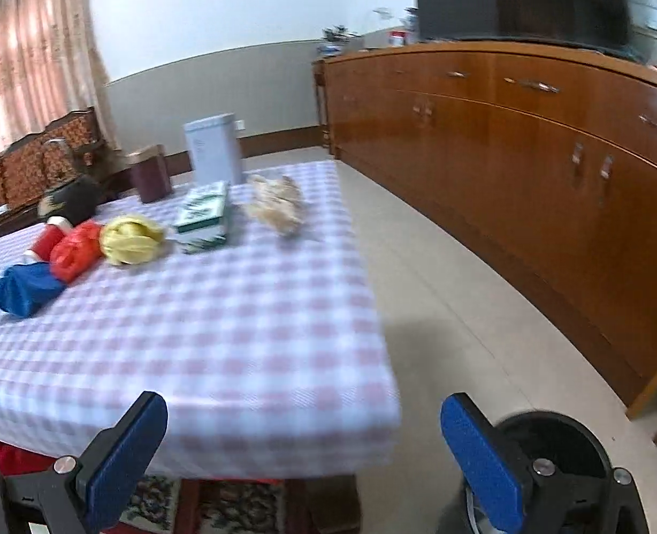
Q1. Estimate, in the real 3D scene, the distance from the point at x=533, y=406 to the round bin @ x=551, y=445. Report lengths in centimeters.
A1. Somewhere around 28.9 cm.

Q2. Camera-wise, the round bin @ x=551, y=445 or the point at x=534, y=333, which is closer?
A2. The closer one is the round bin @ x=551, y=445.

Q3. Estimate the distance between the camera and the point at x=398, y=270. Report lengths in centimeters.
A3. 108.3 cm from the camera.

Q4. Checking: how far is the point at x=420, y=203 from my camera right now, in centimeters?
A4. 142.3 cm or so.

Q5. How far apart, point to point, are the point at x=115, y=301 and the point at x=340, y=389, in centimeters?
A5. Roughly 24.3 cm.

Q6. Of the point at x=340, y=389 and the point at x=533, y=406, which is a longer way from the camera?
A6. The more distant is the point at x=533, y=406.

Q7. the depth at the point at x=404, y=173, in centimeters?
A7. The point at x=404, y=173 sits about 149.1 cm away.

Q8. More than 70 cm between the camera and the point at x=115, y=301? Yes or no?
A8. No

